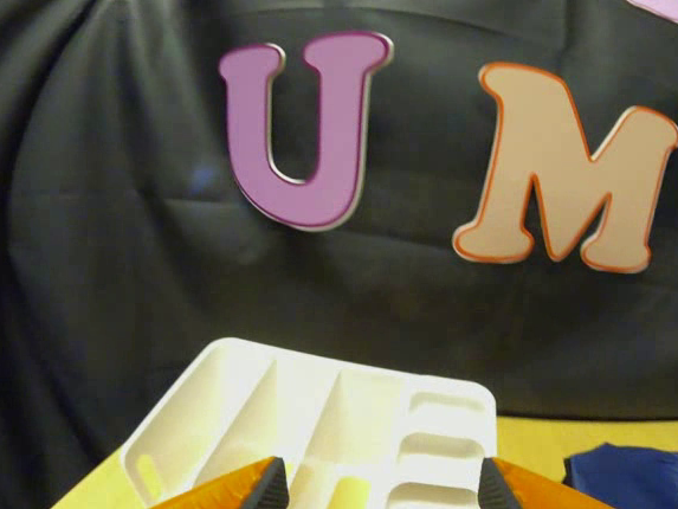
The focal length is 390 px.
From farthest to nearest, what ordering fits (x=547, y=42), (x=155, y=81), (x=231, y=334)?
(x=231, y=334), (x=155, y=81), (x=547, y=42)

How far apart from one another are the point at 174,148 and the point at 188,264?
223mm

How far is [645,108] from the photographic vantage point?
15.10 inches

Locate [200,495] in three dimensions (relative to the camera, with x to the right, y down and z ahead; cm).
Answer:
(-5.1, 8.9, 9.8)

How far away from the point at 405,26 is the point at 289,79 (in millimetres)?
178

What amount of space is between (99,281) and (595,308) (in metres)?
0.843

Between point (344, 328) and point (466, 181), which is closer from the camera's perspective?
point (466, 181)

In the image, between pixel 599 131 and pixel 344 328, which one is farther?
pixel 344 328

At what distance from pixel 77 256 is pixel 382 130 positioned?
0.545m

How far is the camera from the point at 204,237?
0.599 m

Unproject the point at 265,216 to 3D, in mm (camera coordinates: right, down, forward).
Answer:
(-110, -67, 559)

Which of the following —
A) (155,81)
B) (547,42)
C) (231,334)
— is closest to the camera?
(547,42)

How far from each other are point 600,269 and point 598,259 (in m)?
0.021

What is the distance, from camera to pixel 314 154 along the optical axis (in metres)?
0.508

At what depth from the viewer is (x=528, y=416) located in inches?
24.26

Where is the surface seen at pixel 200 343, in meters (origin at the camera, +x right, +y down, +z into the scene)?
(-0.270, 0.185, 0.676)

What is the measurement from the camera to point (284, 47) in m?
0.466

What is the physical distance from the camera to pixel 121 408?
24.70 inches

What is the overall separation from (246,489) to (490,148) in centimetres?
48.6

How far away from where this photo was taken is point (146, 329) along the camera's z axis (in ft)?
2.120

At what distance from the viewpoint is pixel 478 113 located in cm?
44.0

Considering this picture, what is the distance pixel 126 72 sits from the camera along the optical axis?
49.3 centimetres

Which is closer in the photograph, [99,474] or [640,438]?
[99,474]
